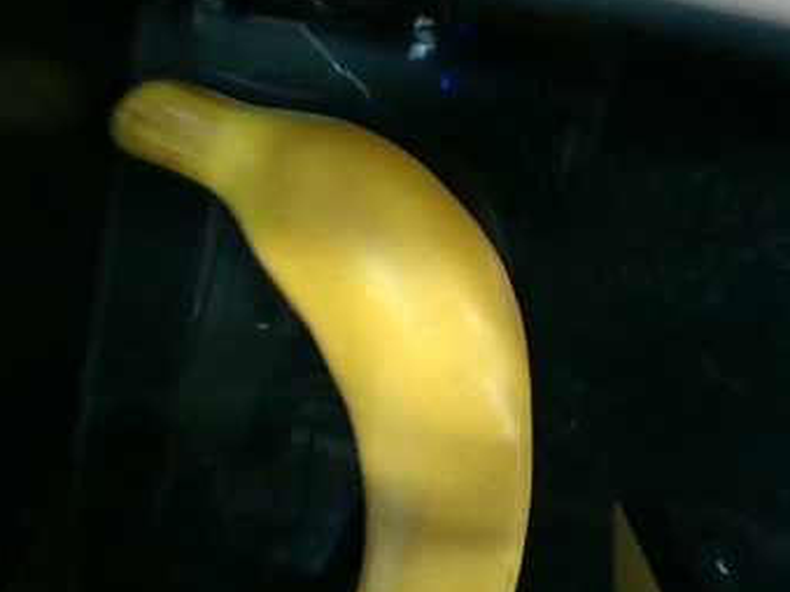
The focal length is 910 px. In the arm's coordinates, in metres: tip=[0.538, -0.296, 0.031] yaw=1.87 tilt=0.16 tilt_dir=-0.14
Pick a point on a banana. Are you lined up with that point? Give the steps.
Banana: pixel (404, 383)
Spot straight below the gripper: (359, 496)
Error right in the picture ~ 0.009 m
Error up in the picture ~ 0.023 m
Picture right, in the arm's axes = (cos(yaw), sin(yaw)) = (cos(1.87), sin(1.87)) = (-0.295, 0.956)
Picture up, in the arm's axes = (-sin(yaw), cos(yaw)) = (-0.956, -0.295)
Move = error right * picture right + error up * picture up = 0.009 * (-0.295, 0.956) + 0.023 * (-0.956, -0.295) = (-0.025, 0.002) m
New position = tip + move = (0.538, -0.296) + (-0.025, 0.002) = (0.513, -0.294) m
Length of the move = sqrt((-0.025)**2 + 0.002**2) = 0.025 m
Lined up (within 0.02 m)? 0.025 >= 0.02, so no
